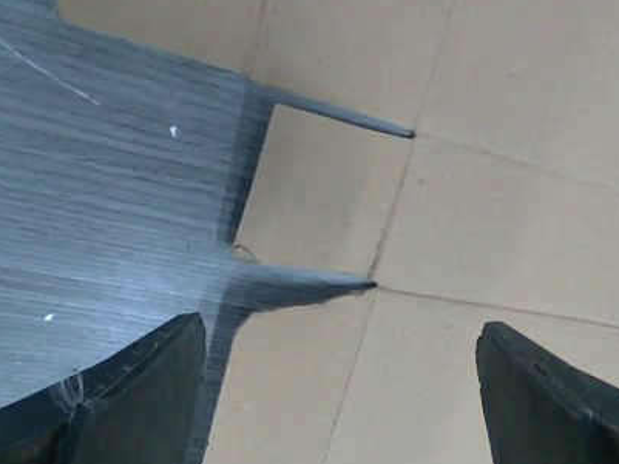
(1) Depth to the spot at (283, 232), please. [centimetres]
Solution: About 21.5 cm.
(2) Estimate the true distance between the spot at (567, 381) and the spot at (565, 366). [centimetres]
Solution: About 0.9 cm.
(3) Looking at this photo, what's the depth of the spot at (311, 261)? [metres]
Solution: About 0.221 m.
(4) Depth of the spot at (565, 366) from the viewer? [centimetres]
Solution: About 10.6 cm.
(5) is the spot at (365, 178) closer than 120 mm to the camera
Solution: No.
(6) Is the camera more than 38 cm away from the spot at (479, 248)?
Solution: No.
